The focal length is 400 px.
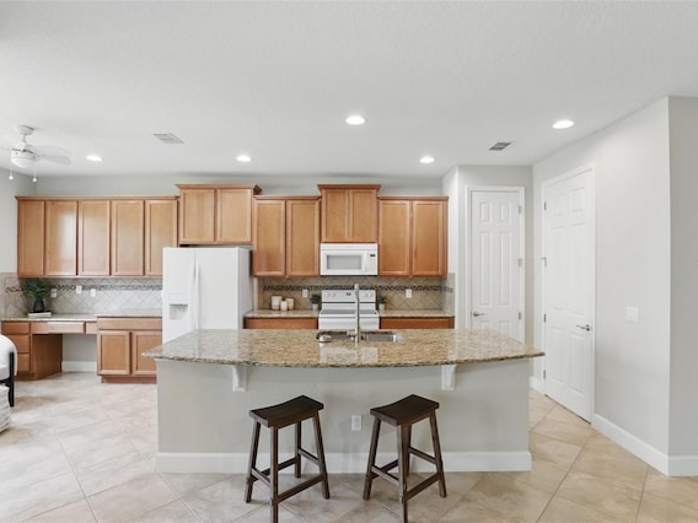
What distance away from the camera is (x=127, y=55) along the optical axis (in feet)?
7.38

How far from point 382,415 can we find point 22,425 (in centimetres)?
347

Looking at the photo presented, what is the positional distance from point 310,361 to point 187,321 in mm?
2738

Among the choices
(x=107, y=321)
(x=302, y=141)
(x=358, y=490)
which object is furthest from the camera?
(x=107, y=321)

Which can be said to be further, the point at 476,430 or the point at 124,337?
the point at 124,337

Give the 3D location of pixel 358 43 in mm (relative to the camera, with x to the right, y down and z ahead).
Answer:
(49, -1166, 2125)

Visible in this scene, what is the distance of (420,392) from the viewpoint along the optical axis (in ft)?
9.24

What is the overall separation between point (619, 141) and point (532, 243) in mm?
1687

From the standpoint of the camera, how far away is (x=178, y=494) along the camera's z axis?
99.2 inches

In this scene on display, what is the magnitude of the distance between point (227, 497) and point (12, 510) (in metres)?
1.24

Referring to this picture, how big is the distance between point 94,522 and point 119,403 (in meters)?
2.17

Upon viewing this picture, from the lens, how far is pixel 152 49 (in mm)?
2189

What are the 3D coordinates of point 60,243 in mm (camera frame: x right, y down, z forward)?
(-3718, -229, 5136)

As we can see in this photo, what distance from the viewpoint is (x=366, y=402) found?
9.20 ft

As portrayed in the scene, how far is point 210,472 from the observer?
9.09ft

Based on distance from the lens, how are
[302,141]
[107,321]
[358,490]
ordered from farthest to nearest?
[107,321] → [302,141] → [358,490]

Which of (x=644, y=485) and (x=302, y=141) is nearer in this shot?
(x=644, y=485)

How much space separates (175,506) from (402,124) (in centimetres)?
318

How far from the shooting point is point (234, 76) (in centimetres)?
250

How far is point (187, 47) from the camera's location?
2.17 metres

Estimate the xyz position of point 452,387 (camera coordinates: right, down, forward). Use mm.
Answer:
(731, 888, 2796)

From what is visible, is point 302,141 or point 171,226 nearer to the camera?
point 302,141

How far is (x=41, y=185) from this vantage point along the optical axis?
17.8 feet
